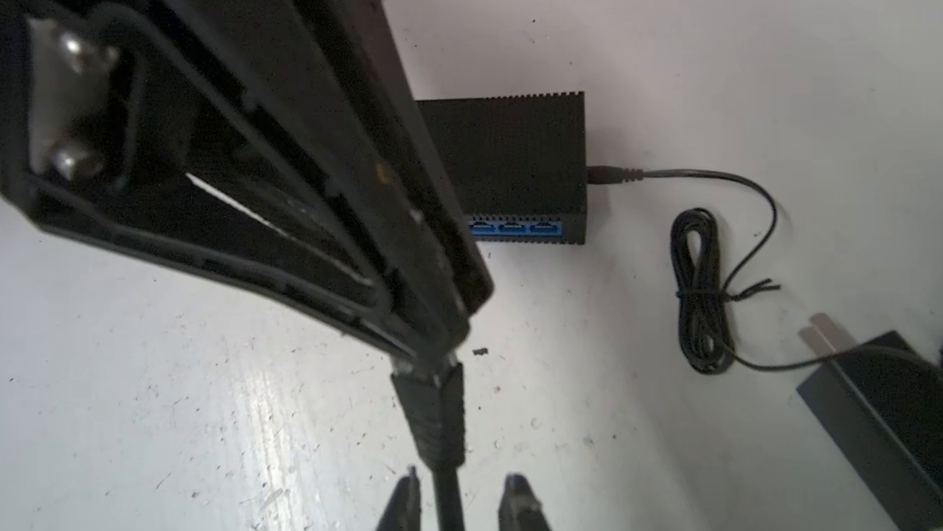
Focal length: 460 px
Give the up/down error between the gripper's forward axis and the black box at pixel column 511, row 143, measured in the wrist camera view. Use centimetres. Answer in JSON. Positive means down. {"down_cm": -2.4}
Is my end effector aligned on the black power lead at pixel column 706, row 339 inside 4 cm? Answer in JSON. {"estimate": false}
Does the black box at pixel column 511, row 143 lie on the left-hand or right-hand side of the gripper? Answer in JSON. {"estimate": "right"}
